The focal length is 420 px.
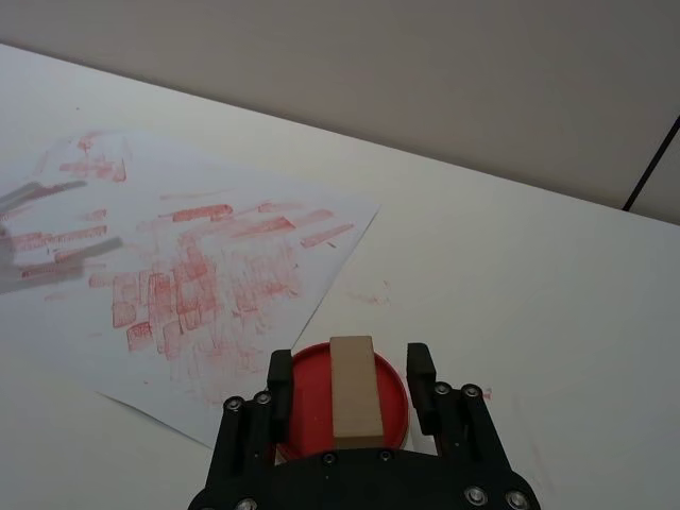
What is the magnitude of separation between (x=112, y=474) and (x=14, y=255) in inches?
6.57

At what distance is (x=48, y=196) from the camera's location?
30.5 centimetres

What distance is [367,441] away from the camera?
0.139m

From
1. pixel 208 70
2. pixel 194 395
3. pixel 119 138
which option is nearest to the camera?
pixel 194 395

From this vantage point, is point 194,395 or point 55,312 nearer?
point 194,395

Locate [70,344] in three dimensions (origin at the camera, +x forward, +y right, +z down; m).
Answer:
(0.217, -0.143, 0.047)

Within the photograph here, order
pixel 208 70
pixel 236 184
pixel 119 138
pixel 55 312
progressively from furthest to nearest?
pixel 208 70 → pixel 119 138 → pixel 236 184 → pixel 55 312

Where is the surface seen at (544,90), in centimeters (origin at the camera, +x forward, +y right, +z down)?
(33.4, 16.3, -13.3)

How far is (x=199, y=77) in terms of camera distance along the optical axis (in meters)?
0.447

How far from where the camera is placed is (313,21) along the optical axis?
0.371 metres

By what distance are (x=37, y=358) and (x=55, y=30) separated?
0.457 metres

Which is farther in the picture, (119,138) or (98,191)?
(119,138)

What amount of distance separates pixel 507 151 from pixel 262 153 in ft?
0.711

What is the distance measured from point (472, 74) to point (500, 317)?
8.34 inches

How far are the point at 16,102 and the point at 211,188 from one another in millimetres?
261

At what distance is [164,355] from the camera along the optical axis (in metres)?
0.216

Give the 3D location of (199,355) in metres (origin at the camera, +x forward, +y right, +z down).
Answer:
(0.217, -0.075, 0.052)

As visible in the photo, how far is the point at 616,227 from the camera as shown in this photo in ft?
1.039

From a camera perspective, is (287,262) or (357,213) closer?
(287,262)

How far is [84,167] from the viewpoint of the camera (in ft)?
1.099

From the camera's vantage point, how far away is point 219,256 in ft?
0.885

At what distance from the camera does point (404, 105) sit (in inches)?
15.03

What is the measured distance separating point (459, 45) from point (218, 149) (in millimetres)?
222
